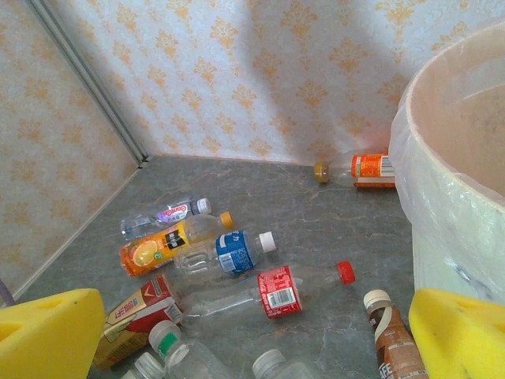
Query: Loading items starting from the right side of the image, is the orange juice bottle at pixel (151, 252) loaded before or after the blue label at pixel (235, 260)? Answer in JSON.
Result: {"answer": "after"}
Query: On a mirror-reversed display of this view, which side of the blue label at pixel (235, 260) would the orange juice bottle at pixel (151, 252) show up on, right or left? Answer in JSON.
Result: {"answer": "right"}
